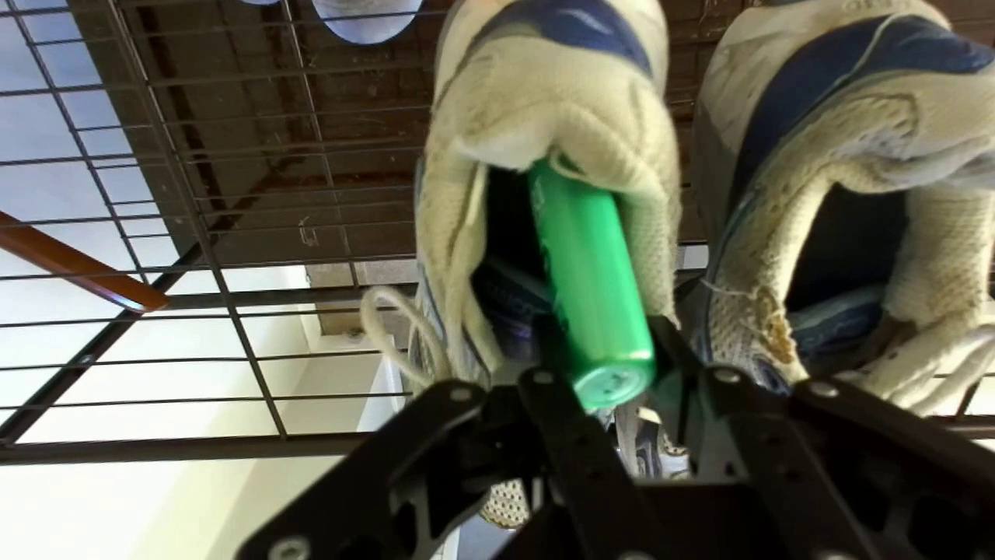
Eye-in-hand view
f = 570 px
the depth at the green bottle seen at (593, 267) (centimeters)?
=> Looks like 15.2 centimeters.
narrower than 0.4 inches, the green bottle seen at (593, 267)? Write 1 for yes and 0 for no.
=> 0
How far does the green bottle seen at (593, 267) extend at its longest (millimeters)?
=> 65 millimeters or so.
